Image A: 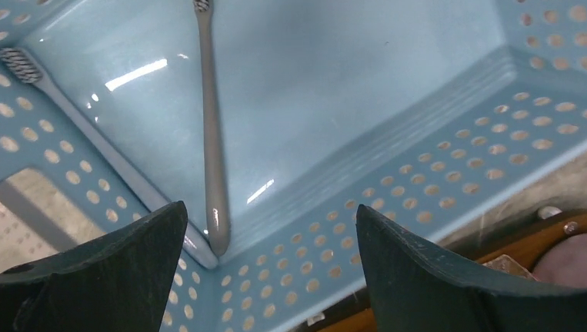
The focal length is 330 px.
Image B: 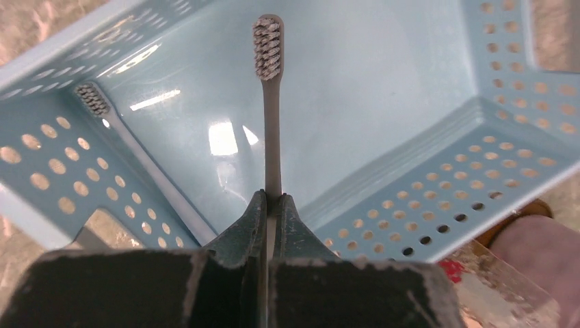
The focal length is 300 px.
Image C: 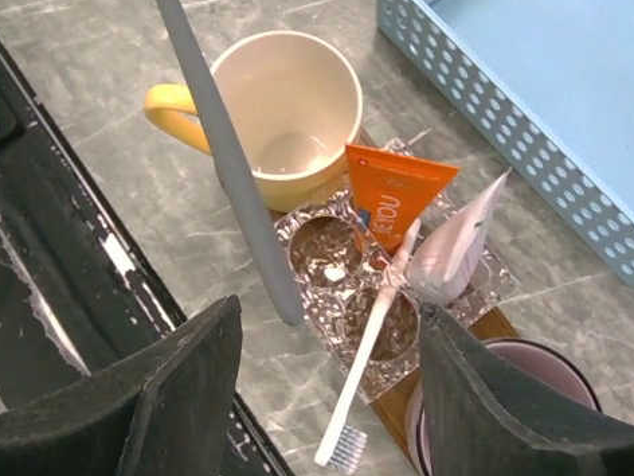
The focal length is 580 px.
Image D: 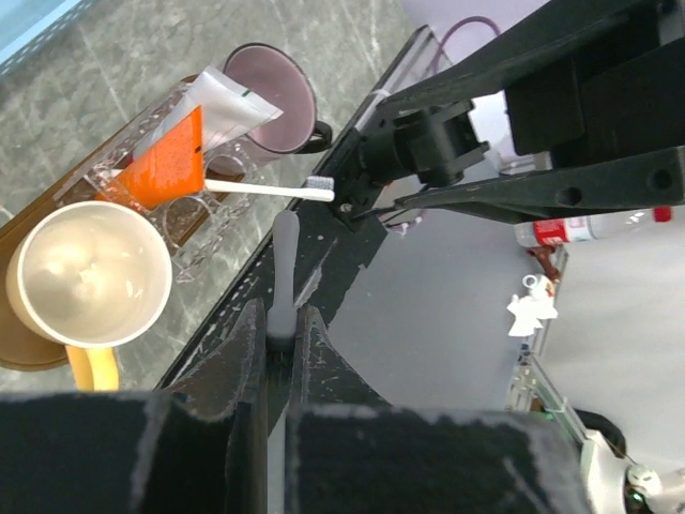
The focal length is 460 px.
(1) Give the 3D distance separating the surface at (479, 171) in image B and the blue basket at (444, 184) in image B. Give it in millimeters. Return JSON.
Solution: {"value_mm": 27}
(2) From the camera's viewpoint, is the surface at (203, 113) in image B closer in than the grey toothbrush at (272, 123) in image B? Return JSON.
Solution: {"value": false}
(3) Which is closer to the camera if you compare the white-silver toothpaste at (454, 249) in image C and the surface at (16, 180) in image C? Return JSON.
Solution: {"value": "white-silver toothpaste at (454, 249) in image C"}
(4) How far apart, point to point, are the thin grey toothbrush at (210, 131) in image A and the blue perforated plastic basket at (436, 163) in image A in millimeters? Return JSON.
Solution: {"value_mm": 148}
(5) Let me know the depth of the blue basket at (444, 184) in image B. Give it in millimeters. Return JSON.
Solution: {"value_mm": 235}
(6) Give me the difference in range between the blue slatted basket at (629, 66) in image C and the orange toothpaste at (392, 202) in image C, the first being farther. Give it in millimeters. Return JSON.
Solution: {"value_mm": 156}
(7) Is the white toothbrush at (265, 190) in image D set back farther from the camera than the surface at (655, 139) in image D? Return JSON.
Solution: {"value": true}
